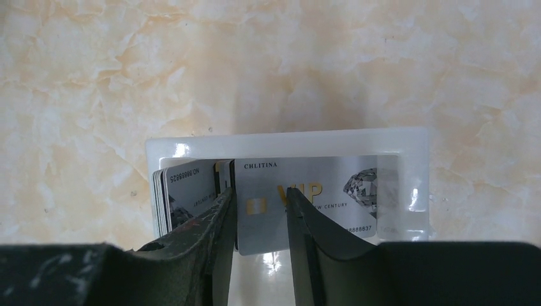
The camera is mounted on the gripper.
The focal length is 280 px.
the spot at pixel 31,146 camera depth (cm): 25.0
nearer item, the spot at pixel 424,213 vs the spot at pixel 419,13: spot at pixel 424,213
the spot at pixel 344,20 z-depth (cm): 17.3
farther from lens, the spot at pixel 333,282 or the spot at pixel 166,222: spot at pixel 166,222
